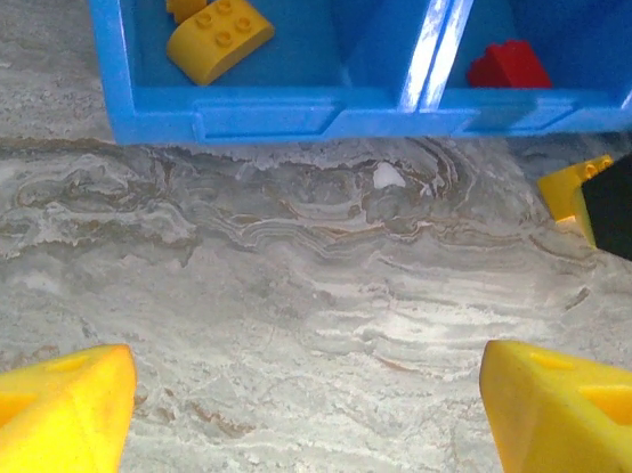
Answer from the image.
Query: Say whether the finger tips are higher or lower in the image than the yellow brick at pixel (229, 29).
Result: Lower
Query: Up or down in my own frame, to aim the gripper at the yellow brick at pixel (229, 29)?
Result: Up
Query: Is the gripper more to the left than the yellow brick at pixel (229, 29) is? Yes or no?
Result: No
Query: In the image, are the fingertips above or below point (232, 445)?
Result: Above
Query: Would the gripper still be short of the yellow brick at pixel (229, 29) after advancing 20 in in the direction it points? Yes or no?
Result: No
